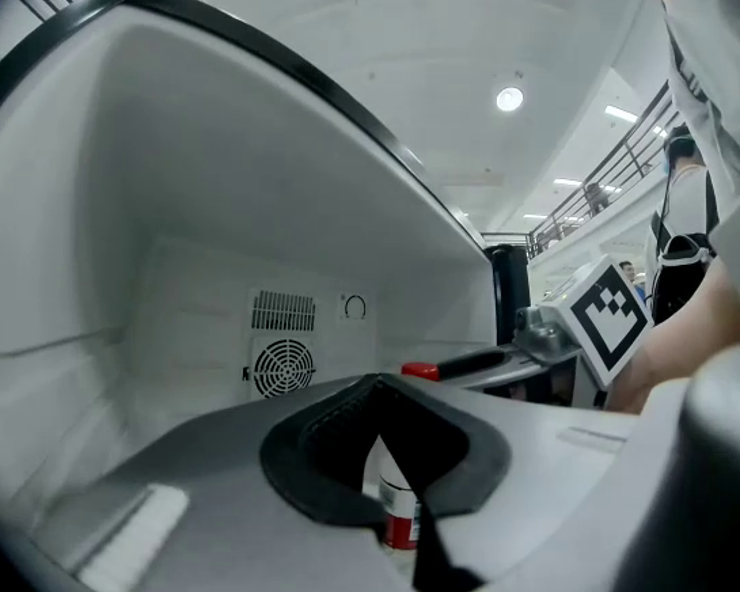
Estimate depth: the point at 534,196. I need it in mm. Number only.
5551

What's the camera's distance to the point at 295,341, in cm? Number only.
26.4

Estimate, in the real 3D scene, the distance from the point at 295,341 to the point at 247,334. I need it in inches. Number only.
2.5

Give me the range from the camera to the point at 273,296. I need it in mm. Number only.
249

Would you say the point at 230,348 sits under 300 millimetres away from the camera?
Yes

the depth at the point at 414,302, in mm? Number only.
336

